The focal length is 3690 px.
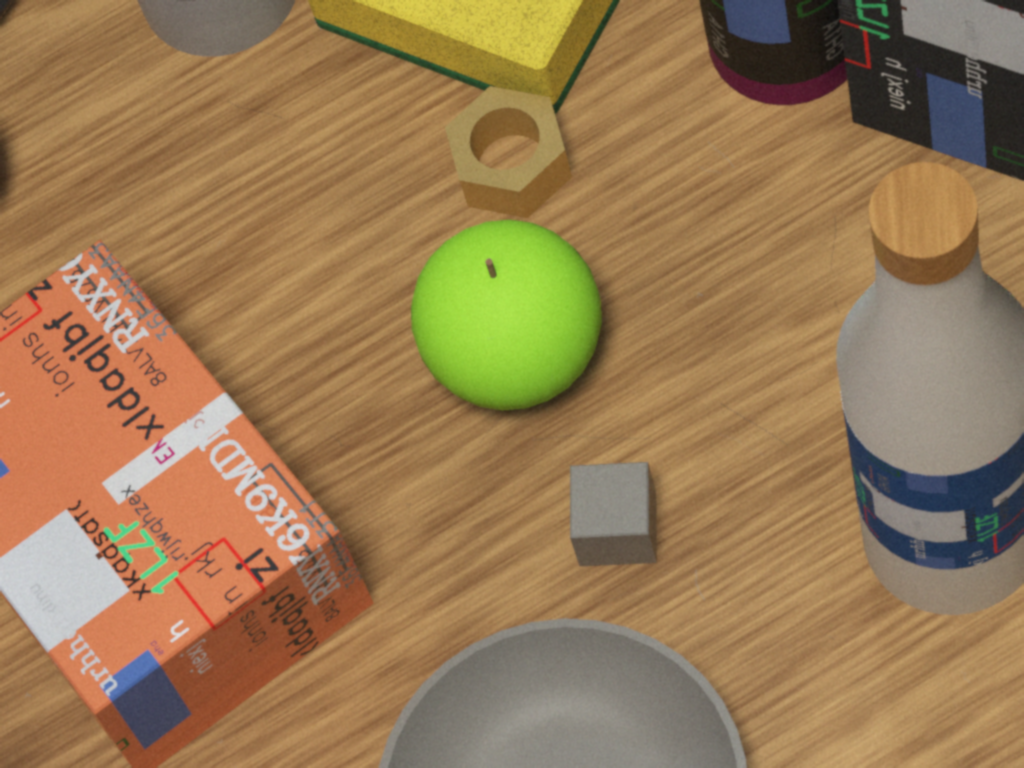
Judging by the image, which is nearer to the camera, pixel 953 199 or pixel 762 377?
pixel 953 199

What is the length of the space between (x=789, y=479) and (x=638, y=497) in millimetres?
57

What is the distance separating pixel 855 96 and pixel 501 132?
128mm

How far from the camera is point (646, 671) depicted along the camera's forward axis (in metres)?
1.210

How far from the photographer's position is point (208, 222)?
132.3 centimetres

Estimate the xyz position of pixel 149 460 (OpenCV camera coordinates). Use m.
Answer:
(-0.119, 0.025, 1.213)

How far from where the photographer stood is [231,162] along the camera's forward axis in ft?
4.371

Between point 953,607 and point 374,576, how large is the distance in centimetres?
19.6

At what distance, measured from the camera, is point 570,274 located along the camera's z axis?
1.237m

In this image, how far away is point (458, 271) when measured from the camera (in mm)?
1234

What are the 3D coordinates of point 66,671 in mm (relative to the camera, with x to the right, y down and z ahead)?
(-143, 92, 1185)

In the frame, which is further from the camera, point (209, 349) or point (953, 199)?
point (209, 349)

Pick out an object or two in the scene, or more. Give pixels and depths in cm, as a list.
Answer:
- nut (499, 123): 131.1 cm

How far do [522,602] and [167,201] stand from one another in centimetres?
20.7

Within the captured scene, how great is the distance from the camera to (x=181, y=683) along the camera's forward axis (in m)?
1.201

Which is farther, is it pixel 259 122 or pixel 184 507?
pixel 259 122

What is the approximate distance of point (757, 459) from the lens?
1.253 metres

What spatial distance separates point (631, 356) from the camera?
4.187 feet
